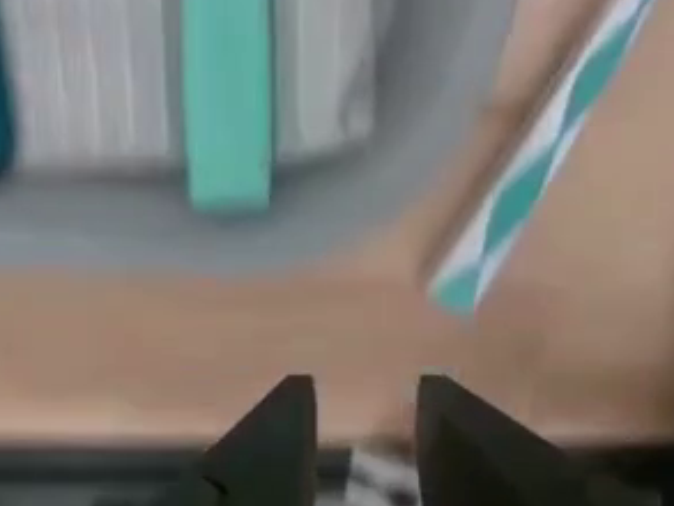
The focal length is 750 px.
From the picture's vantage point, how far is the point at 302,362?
21.5 centimetres

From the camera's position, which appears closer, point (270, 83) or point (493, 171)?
point (270, 83)

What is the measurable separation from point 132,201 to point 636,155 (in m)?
0.14

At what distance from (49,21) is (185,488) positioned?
0.399ft

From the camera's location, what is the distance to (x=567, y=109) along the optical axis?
0.20 metres

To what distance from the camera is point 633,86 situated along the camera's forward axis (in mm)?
207

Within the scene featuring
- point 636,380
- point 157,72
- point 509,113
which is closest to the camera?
point 157,72

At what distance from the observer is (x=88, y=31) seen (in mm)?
158

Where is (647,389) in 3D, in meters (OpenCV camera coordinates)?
(0.101, 0.045, 0.248)

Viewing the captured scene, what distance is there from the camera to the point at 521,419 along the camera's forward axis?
0.24 m

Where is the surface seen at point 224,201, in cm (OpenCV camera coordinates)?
(-2.7, -1.2, 17.3)

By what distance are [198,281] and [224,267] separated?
1.5 centimetres

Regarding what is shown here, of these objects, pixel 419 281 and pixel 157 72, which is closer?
pixel 157 72

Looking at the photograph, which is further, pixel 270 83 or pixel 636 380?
pixel 636 380

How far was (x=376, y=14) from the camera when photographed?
0.563ft

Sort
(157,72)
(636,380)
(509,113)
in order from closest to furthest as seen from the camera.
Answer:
1. (157,72)
2. (509,113)
3. (636,380)

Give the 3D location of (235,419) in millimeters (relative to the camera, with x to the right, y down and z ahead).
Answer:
(-30, 49, 218)

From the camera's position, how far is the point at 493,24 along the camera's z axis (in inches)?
7.34

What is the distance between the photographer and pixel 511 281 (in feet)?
0.73

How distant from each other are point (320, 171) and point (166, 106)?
0.04m

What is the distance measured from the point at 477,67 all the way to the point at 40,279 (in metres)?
0.12

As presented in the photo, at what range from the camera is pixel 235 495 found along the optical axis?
0.216ft

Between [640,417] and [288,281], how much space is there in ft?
0.44
